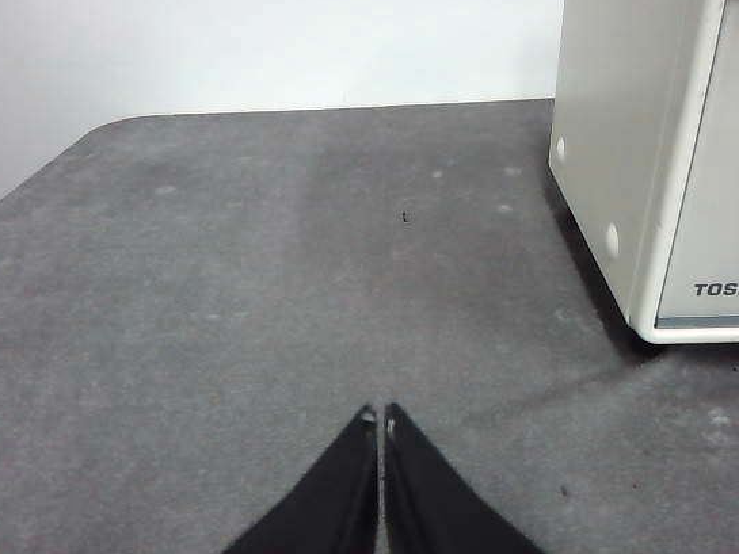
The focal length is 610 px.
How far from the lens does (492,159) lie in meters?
0.544

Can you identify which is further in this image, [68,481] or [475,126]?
[475,126]

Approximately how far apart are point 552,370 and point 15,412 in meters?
0.269

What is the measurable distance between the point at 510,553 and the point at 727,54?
0.208 m

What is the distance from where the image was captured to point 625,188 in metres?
0.286

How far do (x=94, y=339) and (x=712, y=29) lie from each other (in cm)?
33.6

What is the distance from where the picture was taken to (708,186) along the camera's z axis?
0.786 ft

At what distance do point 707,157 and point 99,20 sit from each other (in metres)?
0.627

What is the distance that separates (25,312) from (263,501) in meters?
0.228

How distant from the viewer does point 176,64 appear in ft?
2.214

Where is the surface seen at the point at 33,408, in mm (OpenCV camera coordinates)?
(-168, 66, 314)

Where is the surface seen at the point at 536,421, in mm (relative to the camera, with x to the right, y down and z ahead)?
(76, 66, 280)

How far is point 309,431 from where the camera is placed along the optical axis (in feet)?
0.938

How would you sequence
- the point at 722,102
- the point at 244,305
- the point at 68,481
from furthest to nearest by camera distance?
the point at 244,305 → the point at 68,481 → the point at 722,102

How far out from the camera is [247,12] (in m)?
0.642

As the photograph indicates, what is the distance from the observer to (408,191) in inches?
19.65

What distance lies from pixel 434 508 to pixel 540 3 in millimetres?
647

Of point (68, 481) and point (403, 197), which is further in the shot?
point (403, 197)

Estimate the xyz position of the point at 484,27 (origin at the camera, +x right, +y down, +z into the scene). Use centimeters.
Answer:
(12.0, -25.9, 63.9)

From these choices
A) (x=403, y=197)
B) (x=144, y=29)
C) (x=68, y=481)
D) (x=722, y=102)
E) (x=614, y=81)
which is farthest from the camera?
(x=144, y=29)

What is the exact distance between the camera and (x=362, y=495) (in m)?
0.086

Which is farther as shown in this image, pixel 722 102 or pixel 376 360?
pixel 376 360

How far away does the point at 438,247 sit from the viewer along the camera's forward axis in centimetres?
42.1
